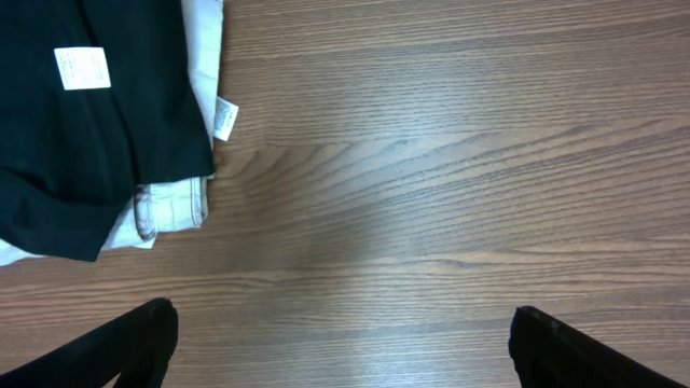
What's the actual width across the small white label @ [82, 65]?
roughly 3.0 centimetres
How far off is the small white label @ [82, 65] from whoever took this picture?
roughly 23.1 centimetres
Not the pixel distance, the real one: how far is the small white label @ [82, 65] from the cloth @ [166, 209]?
roughly 11.8 centimetres
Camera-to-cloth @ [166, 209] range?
roughly 28.9 centimetres
